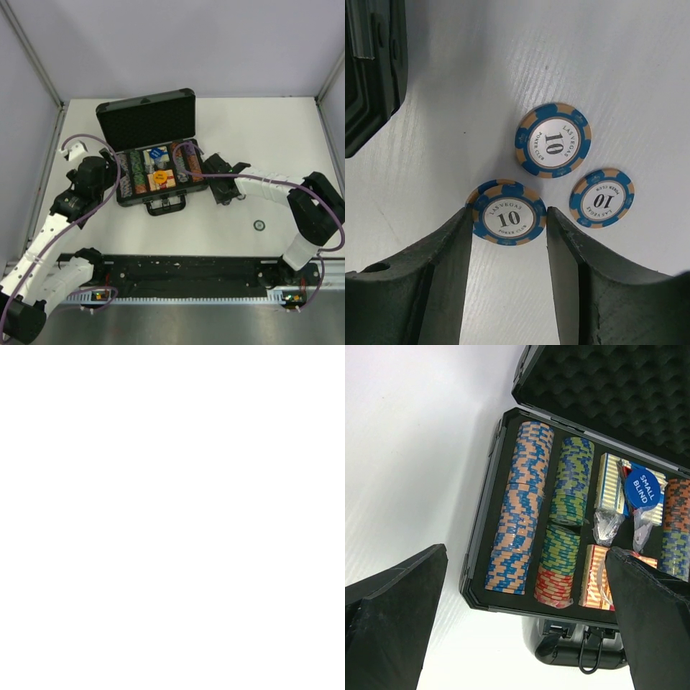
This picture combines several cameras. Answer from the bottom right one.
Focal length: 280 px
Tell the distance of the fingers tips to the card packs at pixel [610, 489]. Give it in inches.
7.9 in
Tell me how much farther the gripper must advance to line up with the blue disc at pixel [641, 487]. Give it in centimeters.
14.8 cm
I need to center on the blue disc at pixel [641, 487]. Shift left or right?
right
